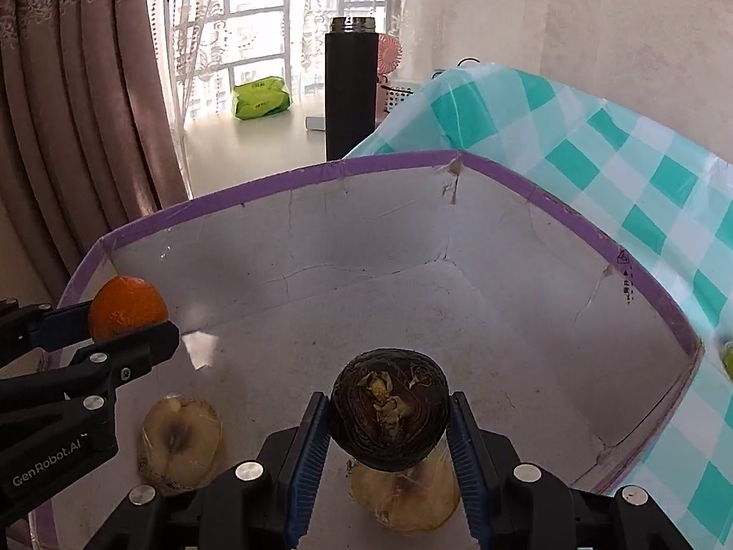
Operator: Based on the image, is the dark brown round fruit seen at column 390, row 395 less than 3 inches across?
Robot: yes
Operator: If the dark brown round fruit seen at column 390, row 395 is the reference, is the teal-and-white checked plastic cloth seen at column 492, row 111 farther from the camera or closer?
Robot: farther
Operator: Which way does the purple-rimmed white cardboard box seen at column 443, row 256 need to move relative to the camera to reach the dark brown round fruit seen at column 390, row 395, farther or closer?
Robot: closer
